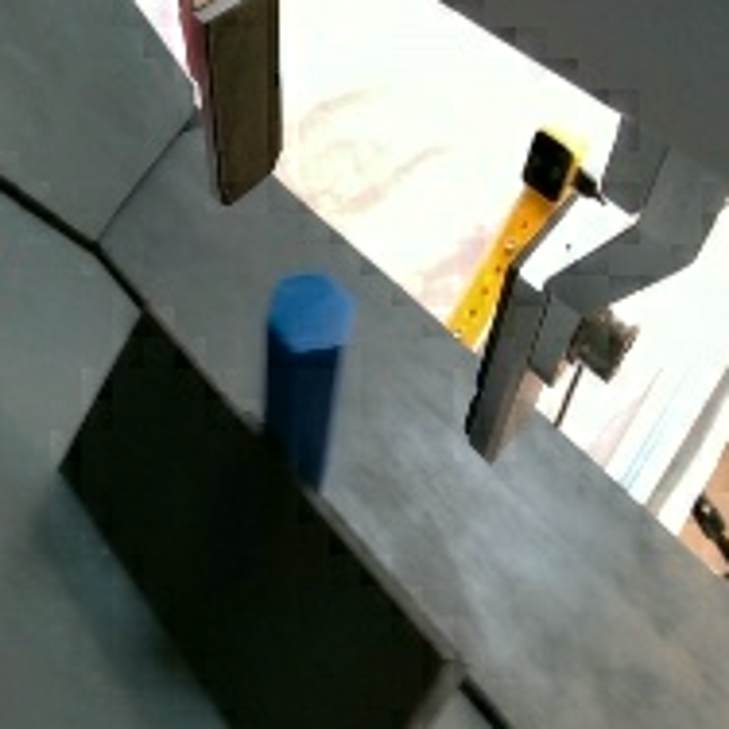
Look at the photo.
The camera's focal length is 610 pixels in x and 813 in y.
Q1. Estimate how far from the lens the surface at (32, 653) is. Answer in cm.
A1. 11.8cm.

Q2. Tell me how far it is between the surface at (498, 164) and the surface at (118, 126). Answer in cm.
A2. 37.6cm.

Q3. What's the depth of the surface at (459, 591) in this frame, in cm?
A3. 38.9cm.

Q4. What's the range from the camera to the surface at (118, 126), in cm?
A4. 53.2cm.

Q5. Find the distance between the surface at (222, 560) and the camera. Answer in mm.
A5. 163mm.

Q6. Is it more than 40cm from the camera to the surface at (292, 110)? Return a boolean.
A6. True

